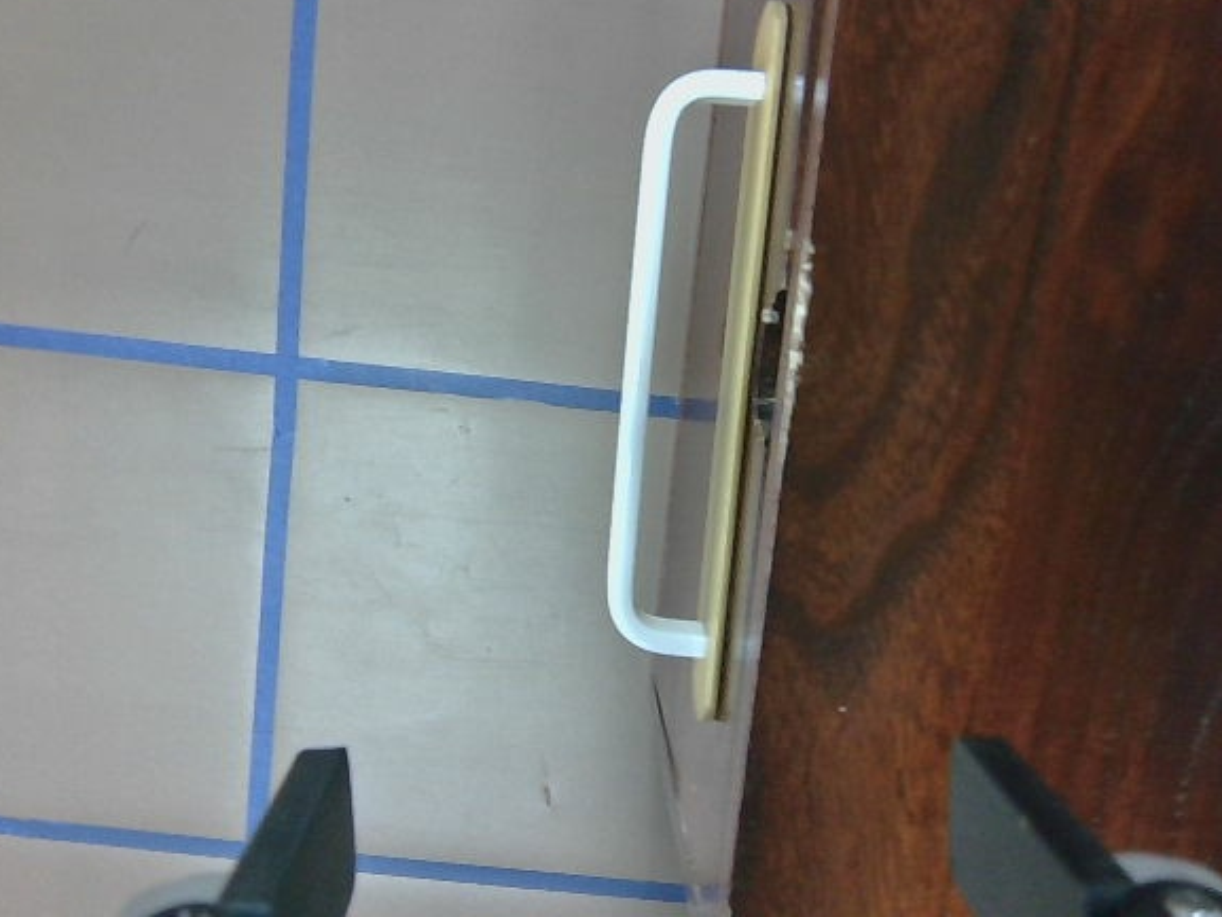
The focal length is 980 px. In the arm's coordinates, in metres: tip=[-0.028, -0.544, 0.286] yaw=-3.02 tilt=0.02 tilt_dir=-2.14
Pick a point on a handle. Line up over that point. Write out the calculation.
Handle: pixel (672, 636)
Where the gripper would land: (608, 567)
Offset right in the picture ≈ 0.018 m
Offset up in the picture ≈ -0.021 m
Picture right, in the arm's axes = (cos(yaw), sin(yaw)) = (cos(-3.02), sin(-3.02)) = (-0.993, -0.121)
Picture up, in the arm's axes = (-sin(yaw), cos(yaw)) = (0.121, -0.993)
Move = offset right × picture right + offset up × picture up = 0.018 × (-0.993, -0.121) + (-0.021) × (0.121, -0.993) = (-0.020, 0.019) m
Target = tip + move = (-0.028, -0.544) + (-0.020, 0.019) = (-0.048, -0.525) m
Length of the move = √((-0.020)² + 0.019²) = 0.028 m
Lined up to begin with (within 0.02 m)? 0.028 ≥ 0.02, so no
